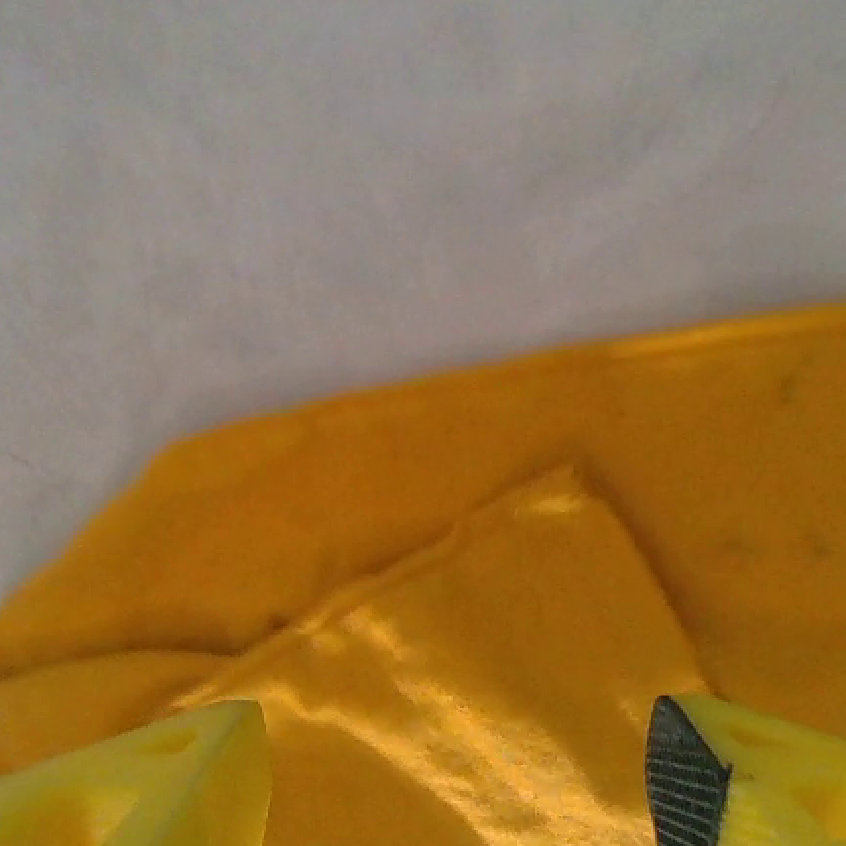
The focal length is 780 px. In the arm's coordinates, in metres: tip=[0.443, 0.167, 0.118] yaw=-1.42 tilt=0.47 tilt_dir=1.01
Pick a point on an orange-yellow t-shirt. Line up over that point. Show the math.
Orange-yellow t-shirt: at (711, 506)
Spot straight below the gripper: (606, 531)
Error right in the image ≈ 0.023 m
Error up in the image ≈ 0.008 m
Image right, in the arm's axes = (cos(yaw), sin(yaw)) = (cos(-1.42), sin(-1.42)) = (0.150, -0.989)
Image up, in the arm's axes = (-sin(yaw), cos(yaw)) = (0.989, 0.150)
Move = error right · image right + error up · image up = 0.023 · (0.150, -0.989) + 0.008 · (0.989, 0.150) = (0.011, -0.022) m
New position = tip + move = (0.443, 0.167) + (0.011, -0.022) = (0.454, 0.145) m
Length of the move = √(0.011² + (-0.022)²) = 0.025 m
Lined up to begin with (within 0.02 m)? 0.025 ≥ 0.02, so no
